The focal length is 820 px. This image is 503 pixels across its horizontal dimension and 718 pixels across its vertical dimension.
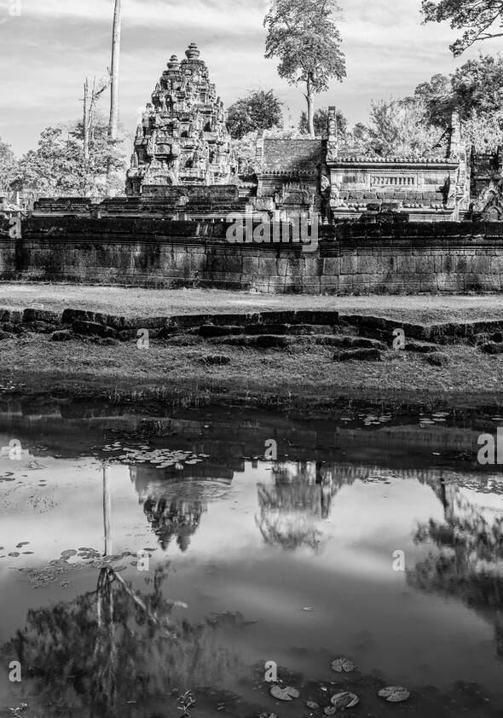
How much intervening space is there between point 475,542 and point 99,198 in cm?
1995

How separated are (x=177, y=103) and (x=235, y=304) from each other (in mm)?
32538

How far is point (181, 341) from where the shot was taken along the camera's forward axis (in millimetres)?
10109

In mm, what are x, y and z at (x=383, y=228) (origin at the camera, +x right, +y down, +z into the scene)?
(2059, -2043, 12585)

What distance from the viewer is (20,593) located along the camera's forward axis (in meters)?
4.02

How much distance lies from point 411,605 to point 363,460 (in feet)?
8.23

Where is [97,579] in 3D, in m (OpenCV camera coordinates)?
(-0.76, 1.08, 4.19)

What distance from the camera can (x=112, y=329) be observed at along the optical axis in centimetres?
1040

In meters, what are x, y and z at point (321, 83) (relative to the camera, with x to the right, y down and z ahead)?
(5.69, -22.32, 64.18)

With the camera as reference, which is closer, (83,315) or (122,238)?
(83,315)

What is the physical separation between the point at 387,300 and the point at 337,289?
3.87ft

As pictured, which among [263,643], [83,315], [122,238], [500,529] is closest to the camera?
[263,643]

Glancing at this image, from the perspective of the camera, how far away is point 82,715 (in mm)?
3089

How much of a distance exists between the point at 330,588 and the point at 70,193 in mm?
29565

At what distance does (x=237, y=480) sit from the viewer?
594 cm

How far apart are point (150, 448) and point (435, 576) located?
10.0 ft

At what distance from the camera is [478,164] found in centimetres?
2980

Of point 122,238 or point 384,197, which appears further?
point 384,197

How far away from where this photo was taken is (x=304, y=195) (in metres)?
33.0

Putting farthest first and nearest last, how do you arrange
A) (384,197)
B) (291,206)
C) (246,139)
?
(246,139) → (384,197) → (291,206)

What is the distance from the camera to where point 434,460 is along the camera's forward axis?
21.3ft

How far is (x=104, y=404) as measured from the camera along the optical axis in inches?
338

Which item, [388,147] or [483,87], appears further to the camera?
[388,147]
